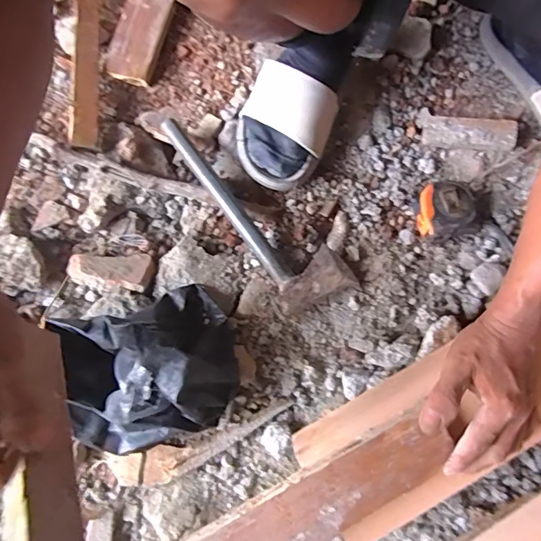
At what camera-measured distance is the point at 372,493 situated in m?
0.383

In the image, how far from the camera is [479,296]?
0.504 meters

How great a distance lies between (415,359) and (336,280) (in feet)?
0.390

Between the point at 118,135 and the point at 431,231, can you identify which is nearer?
the point at 431,231

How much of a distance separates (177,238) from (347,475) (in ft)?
1.072

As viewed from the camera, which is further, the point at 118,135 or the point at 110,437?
the point at 118,135

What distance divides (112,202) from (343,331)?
307 mm

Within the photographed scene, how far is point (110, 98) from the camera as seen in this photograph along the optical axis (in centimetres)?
61.0

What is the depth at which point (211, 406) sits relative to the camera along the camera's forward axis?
1.512 feet

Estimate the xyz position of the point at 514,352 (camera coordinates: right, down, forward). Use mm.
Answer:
(193, 65, 349)

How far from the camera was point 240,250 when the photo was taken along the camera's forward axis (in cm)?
55.8

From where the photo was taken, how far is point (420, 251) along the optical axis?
0.541 m

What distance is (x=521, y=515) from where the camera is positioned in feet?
1.273

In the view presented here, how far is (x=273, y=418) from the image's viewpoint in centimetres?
49.4

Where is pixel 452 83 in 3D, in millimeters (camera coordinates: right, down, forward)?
(247, -251, 597)

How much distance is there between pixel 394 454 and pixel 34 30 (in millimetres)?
409

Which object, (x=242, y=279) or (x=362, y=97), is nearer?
(x=242, y=279)

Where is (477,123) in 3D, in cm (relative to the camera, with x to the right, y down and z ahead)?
(25.8, -18.2, 54.7)

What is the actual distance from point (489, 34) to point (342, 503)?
0.608 meters

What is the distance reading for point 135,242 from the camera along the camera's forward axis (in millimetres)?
552

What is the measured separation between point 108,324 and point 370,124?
1.342 feet

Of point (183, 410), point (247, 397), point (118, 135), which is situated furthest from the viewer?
point (118, 135)

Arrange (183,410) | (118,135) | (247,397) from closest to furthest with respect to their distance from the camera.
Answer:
(183,410)
(247,397)
(118,135)
